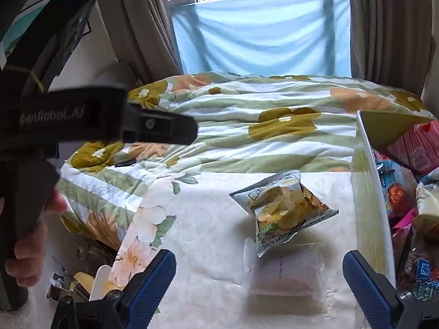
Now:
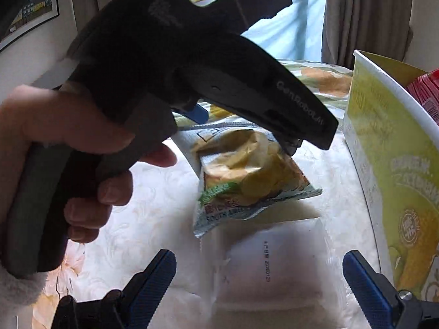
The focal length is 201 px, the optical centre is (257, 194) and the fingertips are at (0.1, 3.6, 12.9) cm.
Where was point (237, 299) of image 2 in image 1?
[262, 288]
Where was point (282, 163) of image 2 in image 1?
[301, 203]
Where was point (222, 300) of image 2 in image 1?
[253, 288]
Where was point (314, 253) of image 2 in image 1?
[308, 264]
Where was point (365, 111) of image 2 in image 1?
[360, 166]
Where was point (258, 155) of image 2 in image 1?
[285, 202]
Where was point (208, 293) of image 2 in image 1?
[246, 284]
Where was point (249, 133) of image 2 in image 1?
[278, 189]
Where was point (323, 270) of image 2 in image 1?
[313, 274]
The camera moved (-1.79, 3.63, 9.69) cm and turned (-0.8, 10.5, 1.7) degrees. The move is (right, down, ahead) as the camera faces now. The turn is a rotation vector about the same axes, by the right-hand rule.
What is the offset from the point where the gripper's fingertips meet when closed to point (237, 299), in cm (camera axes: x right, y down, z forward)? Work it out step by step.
In image 1: (262, 288)
Lens distortion: too large to triangulate
Estimated depth ≈ 11.6 cm
Right of the camera ≈ -1.3 cm
Down from the camera ≈ 6.8 cm
From the fingertips = (right, down, depth) − fingertips = (-1.3, 6.8, 11.6) − (0.1, 3.6, 12.9) = (-1.4, 3.2, -1.3) cm
Would the fingertips close on that exact spot? no
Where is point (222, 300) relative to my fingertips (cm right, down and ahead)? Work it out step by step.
In image 1: (253, 288)
Lens distortion: too large to triangulate
Estimated depth ≈ 11.6 cm
Right of the camera ≈ -2.3 cm
Down from the camera ≈ 6.9 cm
From the fingertips = (right, down, depth) − fingertips = (-2.3, 6.9, 11.6) − (0.1, 3.6, 12.9) = (-2.4, 3.3, -1.3) cm
Would the fingertips close on that exact spot? no
